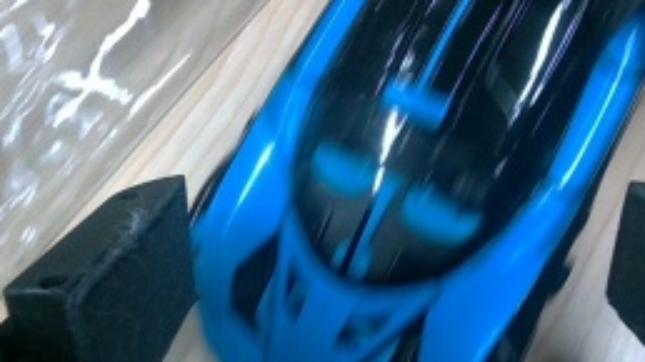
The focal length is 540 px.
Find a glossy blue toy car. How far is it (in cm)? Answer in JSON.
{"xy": [391, 210], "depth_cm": 8.2}
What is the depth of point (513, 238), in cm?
8.0
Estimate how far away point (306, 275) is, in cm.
8.7
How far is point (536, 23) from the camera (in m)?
0.083
